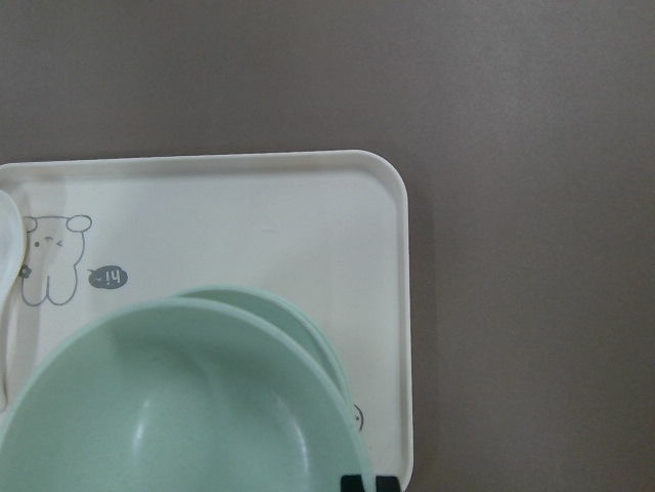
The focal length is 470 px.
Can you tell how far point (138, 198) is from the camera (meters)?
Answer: I'd estimate 0.327 meters.
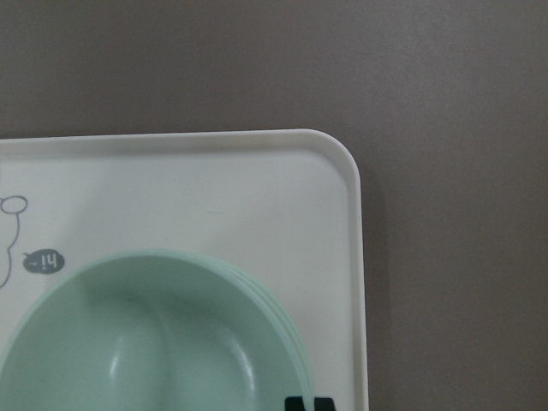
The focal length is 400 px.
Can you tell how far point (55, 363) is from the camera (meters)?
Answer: I'd estimate 0.203 meters.
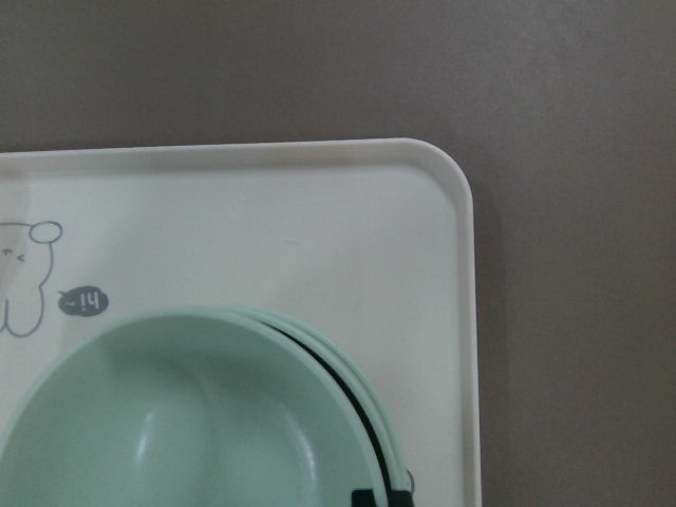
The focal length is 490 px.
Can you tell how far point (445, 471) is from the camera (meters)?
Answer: I'd estimate 0.233 meters.
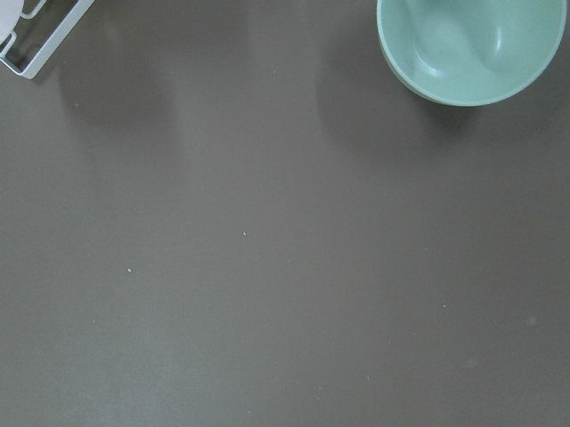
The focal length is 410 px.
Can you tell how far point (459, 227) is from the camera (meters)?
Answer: I'd estimate 0.363 meters.
